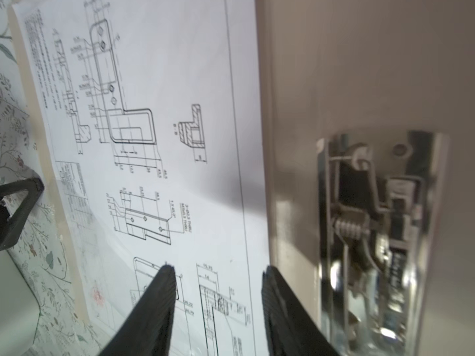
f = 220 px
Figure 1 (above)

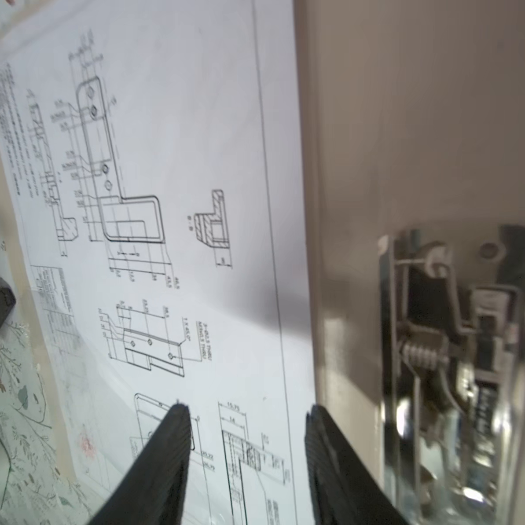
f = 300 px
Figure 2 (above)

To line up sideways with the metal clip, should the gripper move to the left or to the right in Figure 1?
Right
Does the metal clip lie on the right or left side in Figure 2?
Right
